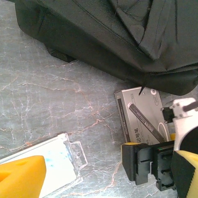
Input: how far do I still have to push forward to be even with the grey box near (132, 123)
Answer in inches. Leave out the unit.
Output: 7.1
Input: Where's the grey box near (132, 123) relative to the claw, left or right?
Output: right
